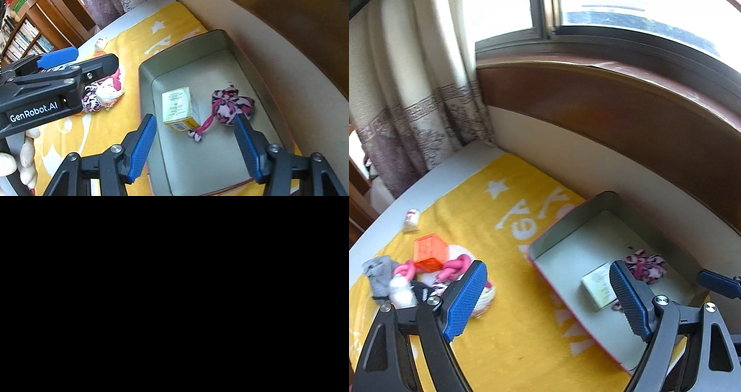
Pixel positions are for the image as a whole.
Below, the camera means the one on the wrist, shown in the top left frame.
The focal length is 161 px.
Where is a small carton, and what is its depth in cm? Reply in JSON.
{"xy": [178, 105], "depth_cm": 22.6}
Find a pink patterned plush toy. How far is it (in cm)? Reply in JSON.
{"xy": [230, 102], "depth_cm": 20.6}
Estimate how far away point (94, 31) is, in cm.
224.4
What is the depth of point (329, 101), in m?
0.12
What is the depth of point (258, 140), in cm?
8.3
